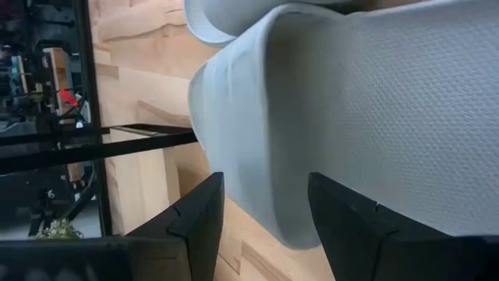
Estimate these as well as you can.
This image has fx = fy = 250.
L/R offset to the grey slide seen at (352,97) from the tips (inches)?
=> right: 1.3 in
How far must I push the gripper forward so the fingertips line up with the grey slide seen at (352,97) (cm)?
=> about 0.7 cm
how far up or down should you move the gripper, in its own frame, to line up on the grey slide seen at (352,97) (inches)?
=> up: 1.4 in
